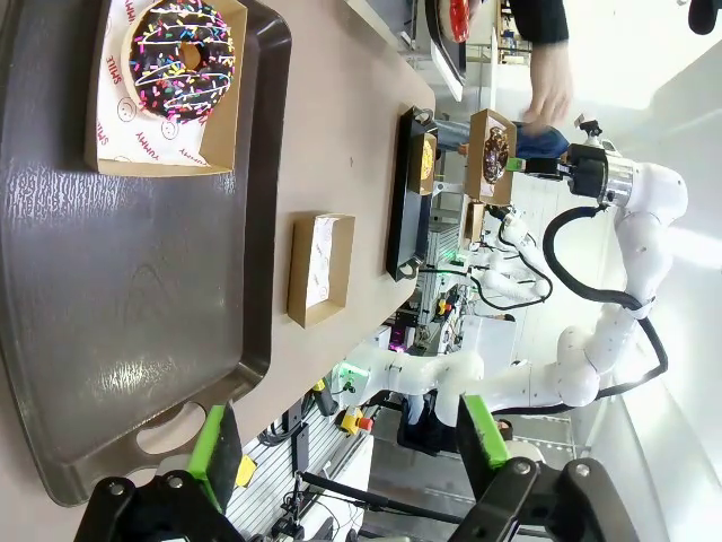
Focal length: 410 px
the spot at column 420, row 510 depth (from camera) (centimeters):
75.5
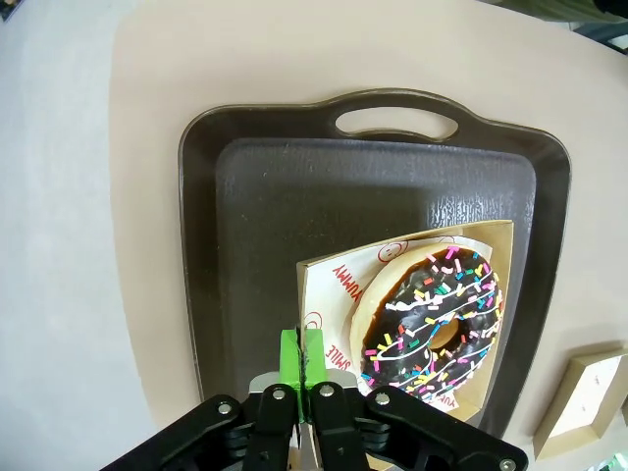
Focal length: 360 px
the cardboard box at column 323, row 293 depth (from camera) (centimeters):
15.2
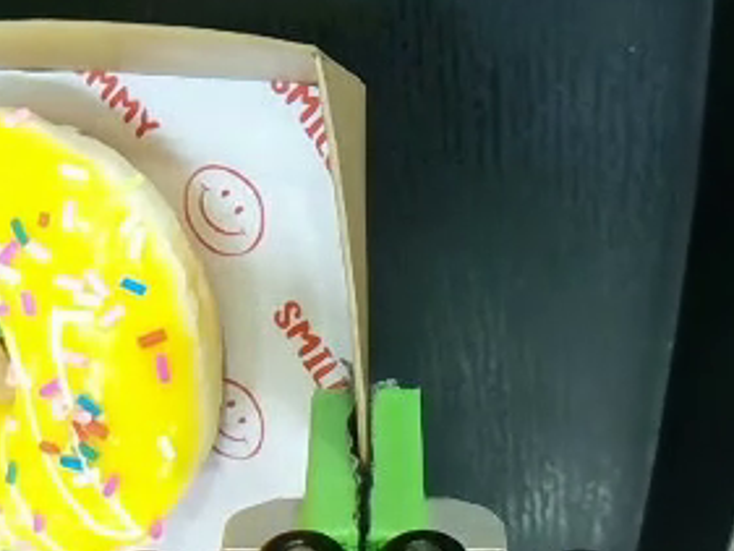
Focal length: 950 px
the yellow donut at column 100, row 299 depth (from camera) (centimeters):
15.6
